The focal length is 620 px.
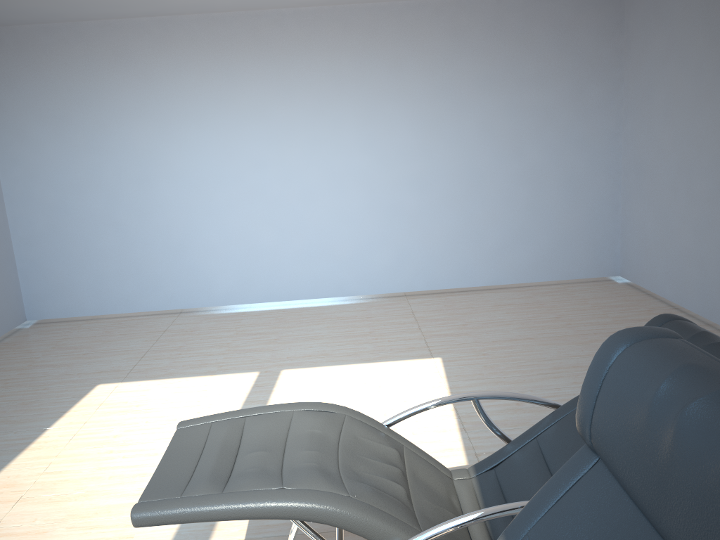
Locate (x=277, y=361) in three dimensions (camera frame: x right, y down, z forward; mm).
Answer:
(-656, 723, 4952)

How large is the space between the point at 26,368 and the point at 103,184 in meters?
2.00

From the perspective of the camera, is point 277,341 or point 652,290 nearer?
point 277,341

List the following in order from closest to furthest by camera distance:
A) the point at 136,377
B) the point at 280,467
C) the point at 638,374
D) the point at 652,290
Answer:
the point at 638,374
the point at 280,467
the point at 136,377
the point at 652,290

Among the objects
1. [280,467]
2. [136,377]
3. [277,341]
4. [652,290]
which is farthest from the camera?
[652,290]

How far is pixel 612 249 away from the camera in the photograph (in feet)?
21.7

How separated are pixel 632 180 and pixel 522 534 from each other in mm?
5568

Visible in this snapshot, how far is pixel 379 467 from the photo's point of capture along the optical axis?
2.15 m

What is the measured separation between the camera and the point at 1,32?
5.93 m

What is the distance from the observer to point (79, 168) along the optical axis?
20.4 ft

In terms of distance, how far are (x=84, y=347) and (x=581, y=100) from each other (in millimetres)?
5332

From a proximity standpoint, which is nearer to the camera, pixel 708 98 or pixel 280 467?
pixel 280 467

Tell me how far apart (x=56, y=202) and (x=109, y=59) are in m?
1.52

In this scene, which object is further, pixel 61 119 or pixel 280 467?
pixel 61 119

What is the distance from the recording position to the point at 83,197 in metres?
6.29

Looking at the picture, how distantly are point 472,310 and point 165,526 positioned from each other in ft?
12.2

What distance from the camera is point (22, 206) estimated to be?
628 cm

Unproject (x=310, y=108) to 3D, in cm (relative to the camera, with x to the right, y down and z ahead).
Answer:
(-49, -160, 619)

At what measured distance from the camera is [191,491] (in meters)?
1.88

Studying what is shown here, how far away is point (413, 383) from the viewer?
4327 millimetres

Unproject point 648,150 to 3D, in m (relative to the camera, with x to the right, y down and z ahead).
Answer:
(2.71, -1.13, 5.86)

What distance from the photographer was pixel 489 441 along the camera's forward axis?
3.47 metres

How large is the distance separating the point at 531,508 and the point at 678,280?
4768 millimetres
